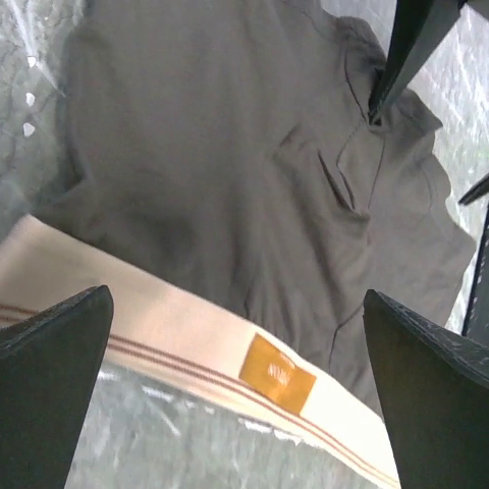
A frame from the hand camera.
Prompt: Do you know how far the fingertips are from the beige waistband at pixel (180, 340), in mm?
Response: Roughly 51mm.

